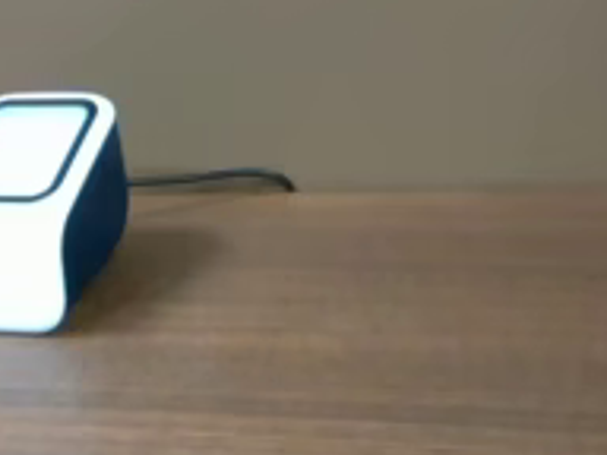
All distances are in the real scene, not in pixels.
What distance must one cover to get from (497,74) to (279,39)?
130 mm

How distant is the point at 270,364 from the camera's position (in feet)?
1.561

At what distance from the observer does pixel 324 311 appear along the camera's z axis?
0.515m

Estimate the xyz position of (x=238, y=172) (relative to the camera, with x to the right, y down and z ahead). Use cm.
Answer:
(-4.2, -3.5, 65.7)

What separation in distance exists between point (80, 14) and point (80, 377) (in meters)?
0.250

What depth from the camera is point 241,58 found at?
2.038ft

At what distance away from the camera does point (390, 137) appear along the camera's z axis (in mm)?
631

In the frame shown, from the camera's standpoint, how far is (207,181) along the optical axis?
2.206ft

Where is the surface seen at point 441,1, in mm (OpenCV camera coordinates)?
(78, -129, 587)

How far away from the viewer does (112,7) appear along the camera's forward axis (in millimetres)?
618

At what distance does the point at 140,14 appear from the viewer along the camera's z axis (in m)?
0.617

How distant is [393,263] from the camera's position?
554 mm

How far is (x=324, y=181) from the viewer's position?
2.139ft

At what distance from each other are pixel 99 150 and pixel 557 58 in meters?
0.265

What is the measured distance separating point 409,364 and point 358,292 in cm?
7.1

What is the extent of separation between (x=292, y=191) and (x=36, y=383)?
23.8cm

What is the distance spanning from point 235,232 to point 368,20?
0.479 ft

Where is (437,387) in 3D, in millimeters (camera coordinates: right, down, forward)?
(58, 69, 449)
